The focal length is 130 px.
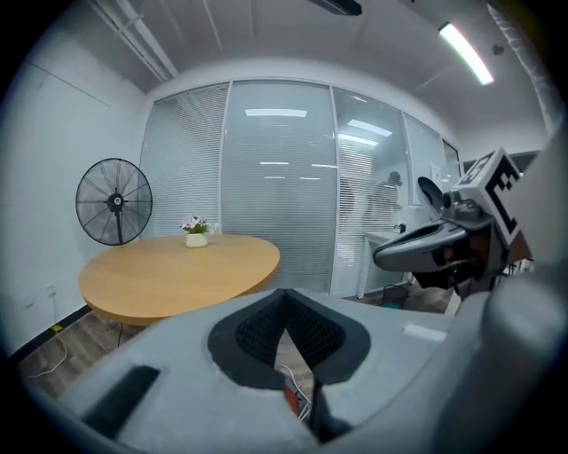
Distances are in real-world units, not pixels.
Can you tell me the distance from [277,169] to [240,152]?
14.77 inches

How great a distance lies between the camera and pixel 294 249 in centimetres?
125.2

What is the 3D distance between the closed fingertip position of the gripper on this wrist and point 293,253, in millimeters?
1171

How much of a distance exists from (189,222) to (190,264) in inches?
11.92

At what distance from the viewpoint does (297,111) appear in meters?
1.110

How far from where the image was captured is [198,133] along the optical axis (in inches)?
41.60

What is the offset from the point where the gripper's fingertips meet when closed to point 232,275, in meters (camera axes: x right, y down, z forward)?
(-0.176, 0.117, 0.298)

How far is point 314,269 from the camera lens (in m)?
1.290

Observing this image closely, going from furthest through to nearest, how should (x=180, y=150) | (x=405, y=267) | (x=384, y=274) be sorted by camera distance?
(x=384, y=274) → (x=180, y=150) → (x=405, y=267)

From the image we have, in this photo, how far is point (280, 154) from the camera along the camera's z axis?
1.146m

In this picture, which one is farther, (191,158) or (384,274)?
(384,274)

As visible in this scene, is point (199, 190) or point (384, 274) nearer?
point (199, 190)

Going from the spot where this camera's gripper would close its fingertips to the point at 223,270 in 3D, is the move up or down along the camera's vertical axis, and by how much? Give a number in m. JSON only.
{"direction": "down", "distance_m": 0.112}

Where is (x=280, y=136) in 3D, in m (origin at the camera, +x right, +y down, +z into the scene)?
(-0.031, -0.818, 1.128)

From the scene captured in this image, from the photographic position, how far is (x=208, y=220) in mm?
1157

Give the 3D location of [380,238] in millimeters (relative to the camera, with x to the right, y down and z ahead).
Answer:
(847, 134, 1029)

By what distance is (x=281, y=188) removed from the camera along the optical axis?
1.180 m

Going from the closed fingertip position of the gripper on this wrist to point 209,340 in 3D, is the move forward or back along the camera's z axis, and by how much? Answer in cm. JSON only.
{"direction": "back", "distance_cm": 7.1}

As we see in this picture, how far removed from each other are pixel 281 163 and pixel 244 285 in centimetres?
108.8

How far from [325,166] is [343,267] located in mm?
1047

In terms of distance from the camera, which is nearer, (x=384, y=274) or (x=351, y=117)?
(x=351, y=117)

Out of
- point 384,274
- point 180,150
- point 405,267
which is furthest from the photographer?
point 384,274

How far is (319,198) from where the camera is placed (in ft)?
3.989

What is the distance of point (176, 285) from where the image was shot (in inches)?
11.79

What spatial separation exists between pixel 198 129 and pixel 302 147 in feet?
3.523

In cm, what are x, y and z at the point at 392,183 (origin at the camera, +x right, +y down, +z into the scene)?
(126.1, -46.4, 127.2)

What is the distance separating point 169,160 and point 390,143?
2.496 meters
